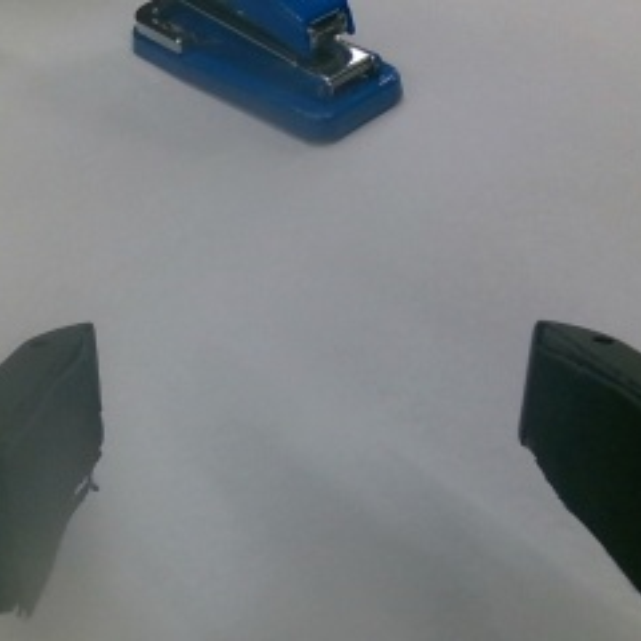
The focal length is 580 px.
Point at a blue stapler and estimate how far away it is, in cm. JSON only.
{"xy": [260, 49], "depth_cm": 22.6}
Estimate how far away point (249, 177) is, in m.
0.206
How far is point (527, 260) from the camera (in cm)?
16.9
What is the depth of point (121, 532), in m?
0.130
